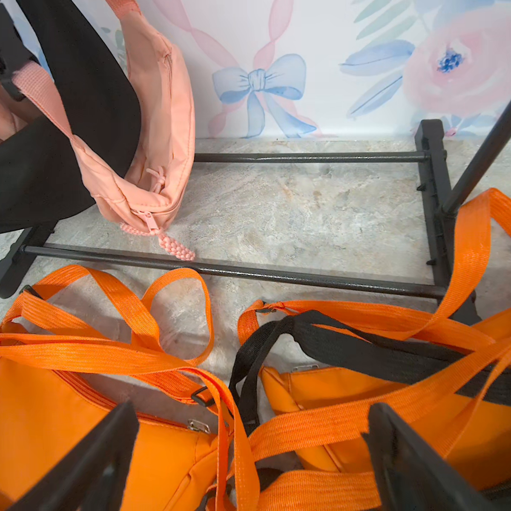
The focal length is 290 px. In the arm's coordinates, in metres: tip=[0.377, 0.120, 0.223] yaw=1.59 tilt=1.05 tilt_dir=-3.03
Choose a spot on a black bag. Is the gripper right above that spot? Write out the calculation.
Black bag: pixel (33, 167)
Where the gripper would land: (289, 442)
Gap right in the picture ≈ -0.251 m
Gap up in the picture ≈ 0.228 m
Picture right, in the arm's axes = (cos(yaw), sin(yaw)) = (cos(1.59), sin(1.59)) = (-0.019, 1.000)
Picture up, in the arm's axes = (-sin(yaw), cos(yaw)) = (-1.000, -0.019)
Move = gap right · picture right + gap up · picture up = -0.251 · (-0.019, 1.000) + 0.228 · (-1.000, -0.019) = (-0.223, -0.255) m
New position = tip + move = (0.377, 0.120) + (-0.223, -0.255) = (0.154, -0.135) m
Distance to move = √((-0.223)² + (-0.255)²) = 0.339 m
Lined up (within 0.02 m)? 0.339 ≥ 0.02, so no
